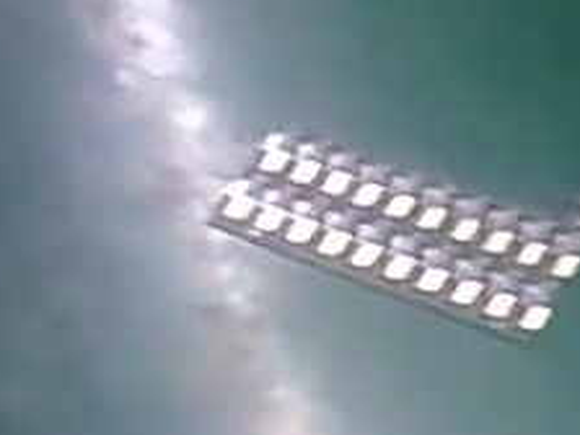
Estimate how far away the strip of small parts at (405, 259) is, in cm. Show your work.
Opposite edges: (219, 197), (550, 318)
Real span ≈ 9.6 cm
Apparent span = √((550 - 219)² + (318 - 197)²) = 352 px
Focal length ≈ 1490 px
Distance from the camera = focal length × real span / apparent span = 1490 × 9.6 / 352 = 40.6 cm
